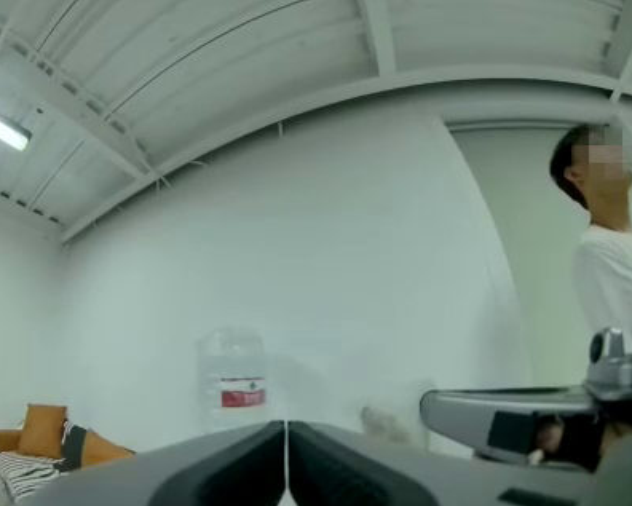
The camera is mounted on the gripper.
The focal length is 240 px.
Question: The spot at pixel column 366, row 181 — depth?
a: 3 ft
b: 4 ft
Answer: b

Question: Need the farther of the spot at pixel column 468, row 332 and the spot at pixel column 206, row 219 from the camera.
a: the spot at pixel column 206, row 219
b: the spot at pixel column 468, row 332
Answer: a

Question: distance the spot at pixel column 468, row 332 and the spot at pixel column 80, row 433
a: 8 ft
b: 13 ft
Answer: a

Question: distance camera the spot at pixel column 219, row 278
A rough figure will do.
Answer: 4 ft

